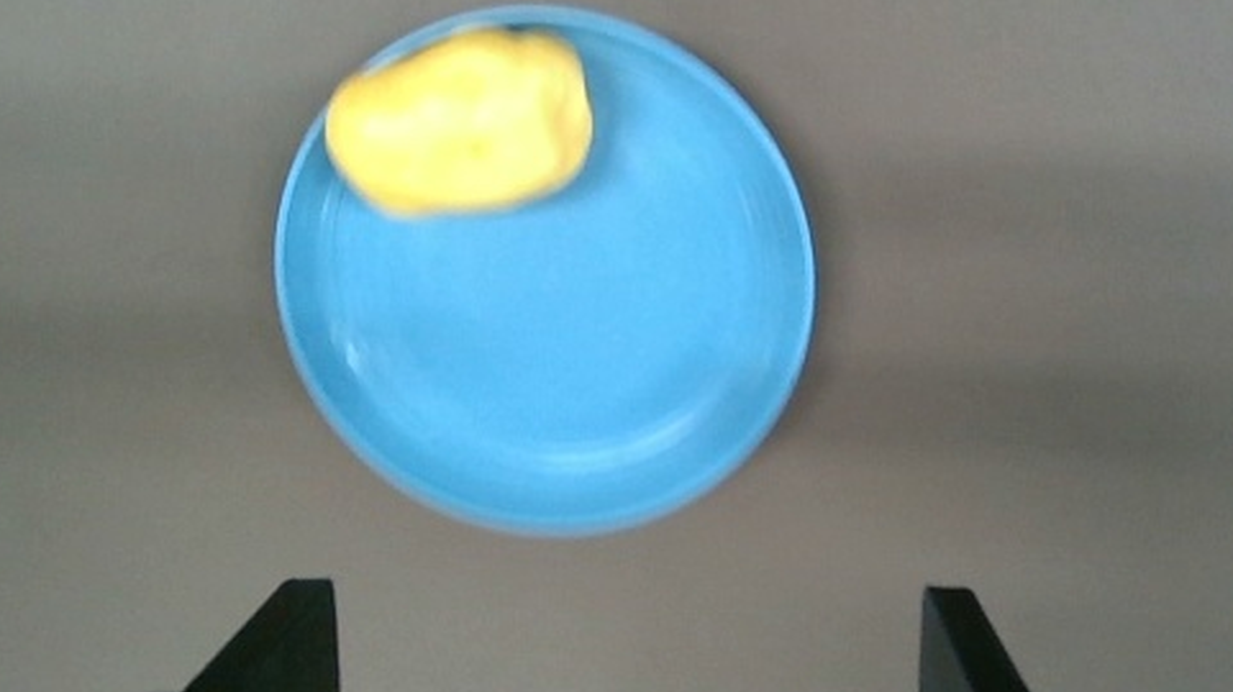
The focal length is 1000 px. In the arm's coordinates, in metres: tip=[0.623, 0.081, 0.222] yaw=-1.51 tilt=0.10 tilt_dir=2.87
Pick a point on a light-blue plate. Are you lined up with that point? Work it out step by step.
Light-blue plate: pixel (552, 367)
Going straight down, the gripper lands at: (688, 279)
Error right in the picture: about -0.054 m
Error up in the picture: about -0.036 m
Picture right, in the arm's axes = (cos(yaw), sin(yaw)) = (cos(-1.51), sin(-1.51)) = (0.061, -0.998)
Picture up, in the arm's axes = (-sin(yaw), cos(yaw)) = (0.998, 0.061)
Move = error right * picture right + error up * picture up = -0.054 * (0.061, -0.998) + (-0.036) * (0.998, 0.061) = (-0.039, 0.052) m
New position = tip + move = (0.623, 0.081) + (-0.039, 0.052) = (0.584, 0.133) m
Length of the move = sqrt((-0.039)^2 + 0.052^2) = 0.065 m
Lined up (within 0.02 m)? 0.065 >= 0.02, so no
